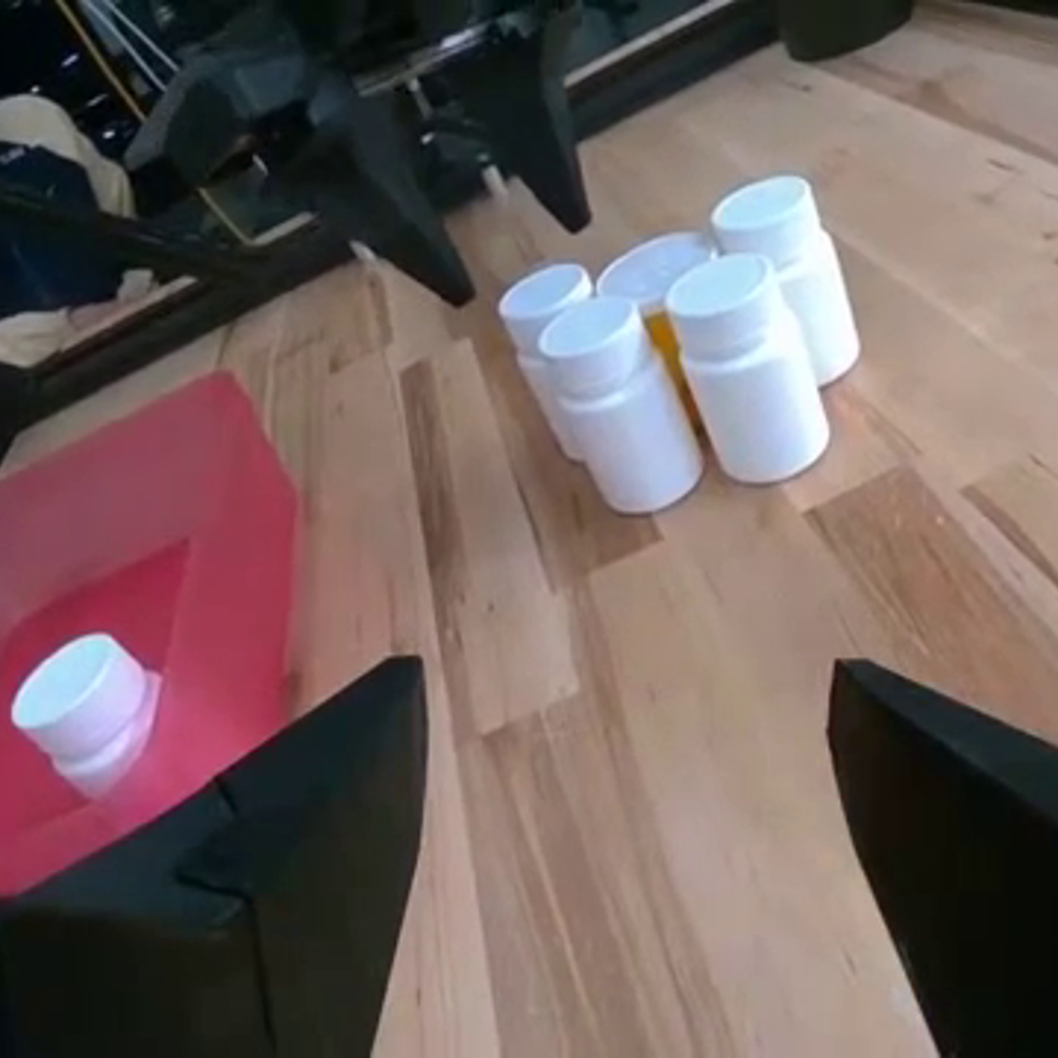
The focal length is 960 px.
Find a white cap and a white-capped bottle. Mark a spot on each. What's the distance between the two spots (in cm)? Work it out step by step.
White cap: pixel (765, 221), depth ≈ 32.4 cm
White-capped bottle: pixel (742, 339), depth ≈ 29.7 cm
Difference in the image plane ≈ 4.8 cm
Depth difference = 32.4 - 29.7 = 2.7 cm
Straight-line distance = √(difference in the image plane² + depth difference²) = √(4.8² + 2.7²) = 5.5 cm
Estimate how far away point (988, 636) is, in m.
0.252
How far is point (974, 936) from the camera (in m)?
0.076
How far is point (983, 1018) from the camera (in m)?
0.075
